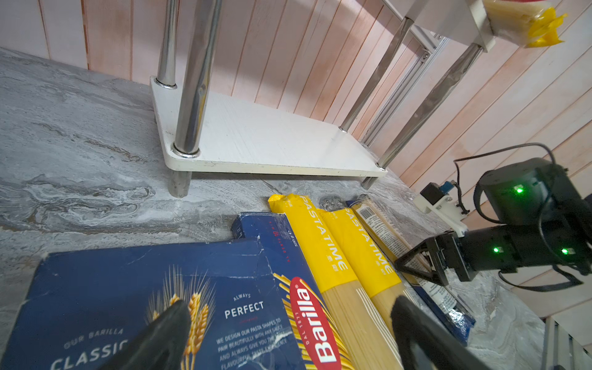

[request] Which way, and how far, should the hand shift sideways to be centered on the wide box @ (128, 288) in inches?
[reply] Just about 3.8 inches left.
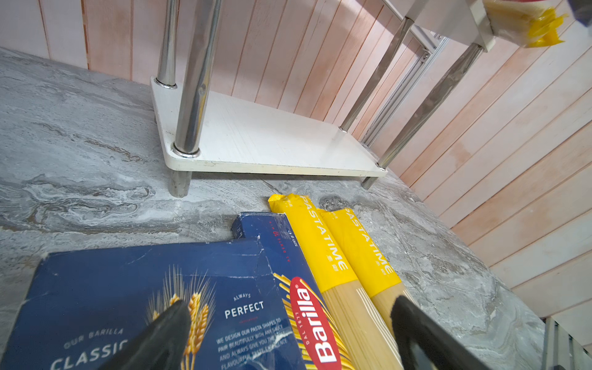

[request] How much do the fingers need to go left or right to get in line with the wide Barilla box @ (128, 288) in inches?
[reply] Approximately 3.8 inches left.
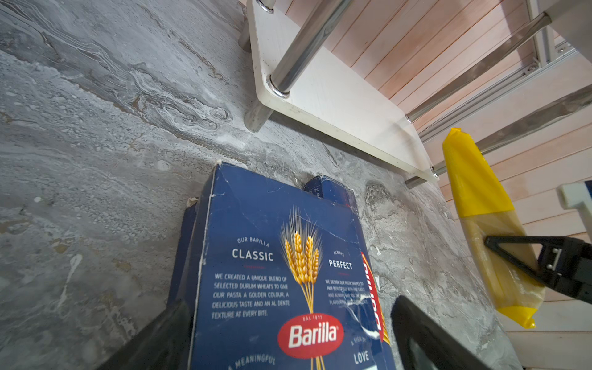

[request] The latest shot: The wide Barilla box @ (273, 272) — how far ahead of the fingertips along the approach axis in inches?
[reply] About 1.3 inches along the axis.
